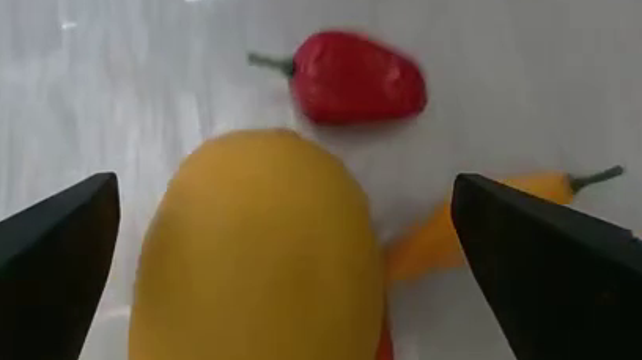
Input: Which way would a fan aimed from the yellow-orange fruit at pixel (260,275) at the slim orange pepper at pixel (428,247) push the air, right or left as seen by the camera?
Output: Right.
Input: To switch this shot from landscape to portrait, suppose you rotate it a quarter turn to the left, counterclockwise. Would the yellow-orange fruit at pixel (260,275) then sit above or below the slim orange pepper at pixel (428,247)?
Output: Below.
